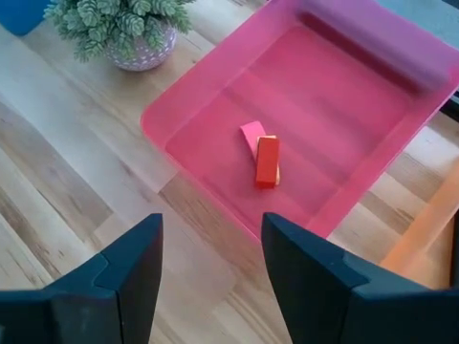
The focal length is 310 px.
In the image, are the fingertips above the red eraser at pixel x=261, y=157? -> no
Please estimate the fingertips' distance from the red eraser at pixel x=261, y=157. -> 20.9 cm
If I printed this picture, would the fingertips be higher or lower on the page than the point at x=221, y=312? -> higher
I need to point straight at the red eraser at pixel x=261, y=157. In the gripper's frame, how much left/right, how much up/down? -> right 6.2 cm and down 3.7 cm
